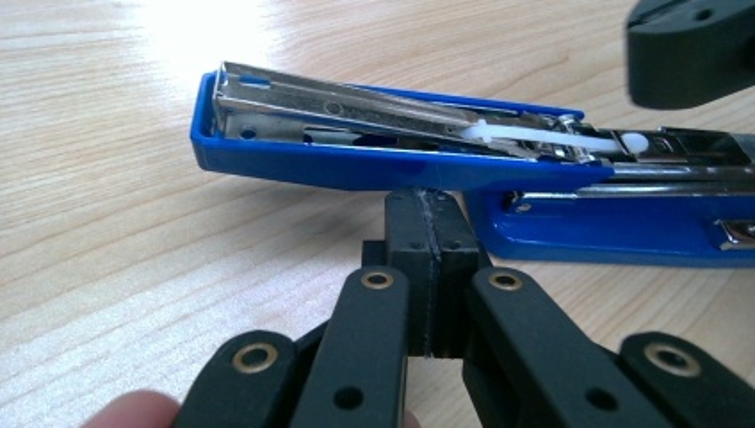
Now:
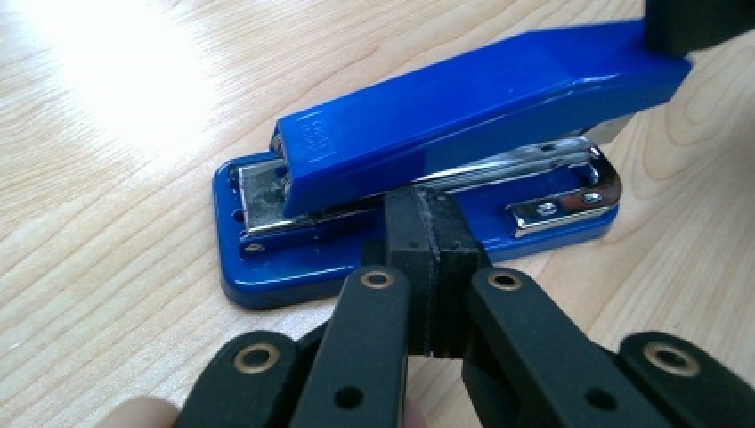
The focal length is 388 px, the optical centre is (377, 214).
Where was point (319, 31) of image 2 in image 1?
[516, 31]
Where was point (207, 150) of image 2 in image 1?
hidden
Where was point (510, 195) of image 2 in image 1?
[713, 212]
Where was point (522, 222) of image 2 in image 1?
[731, 237]
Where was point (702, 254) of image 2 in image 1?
out of view
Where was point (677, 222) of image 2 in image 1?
out of view
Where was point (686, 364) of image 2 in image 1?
on the gripper
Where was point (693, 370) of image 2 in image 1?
on the gripper
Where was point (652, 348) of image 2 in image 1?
on the gripper
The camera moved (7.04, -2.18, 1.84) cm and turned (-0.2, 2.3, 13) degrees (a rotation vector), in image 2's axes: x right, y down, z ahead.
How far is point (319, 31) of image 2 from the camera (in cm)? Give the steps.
Same point in image 1: (516, 31)
Lens distortion: small
Corrected for the turn = (516, 31) rotated by (0.2, -2.3, -13) degrees = (455, 7)
Disparity in x = 455 - 319 = 136 px
Pixels from centre = 455 - 377 = 78 px
Depth = (focal length * move right - pixels from centre * move ahead) / disparity = (388 * 7.04 - 78 * 1.84) / 136 = (2731.52 - 143.52) / 136 = 2588 / 136 = 19.0 cm
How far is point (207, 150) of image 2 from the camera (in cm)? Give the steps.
Same point in image 1: hidden, so can't triangulate
Estimated depth ~ 14.0 cm
